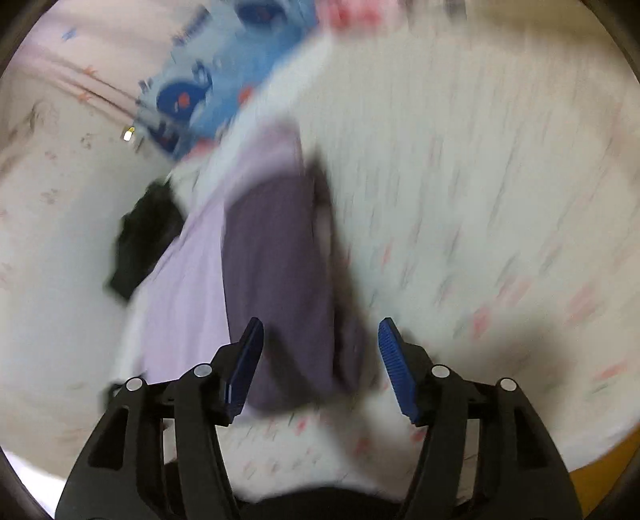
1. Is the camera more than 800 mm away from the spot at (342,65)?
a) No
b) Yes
a) No
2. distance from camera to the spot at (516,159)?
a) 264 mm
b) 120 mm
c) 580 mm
b) 120 mm
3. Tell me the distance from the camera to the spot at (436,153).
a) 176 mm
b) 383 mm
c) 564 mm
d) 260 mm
a) 176 mm
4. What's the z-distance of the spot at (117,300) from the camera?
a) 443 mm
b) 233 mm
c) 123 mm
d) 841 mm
d) 841 mm
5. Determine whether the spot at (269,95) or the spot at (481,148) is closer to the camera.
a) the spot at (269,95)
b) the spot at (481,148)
b) the spot at (481,148)
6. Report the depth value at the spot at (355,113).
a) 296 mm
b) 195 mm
a) 296 mm
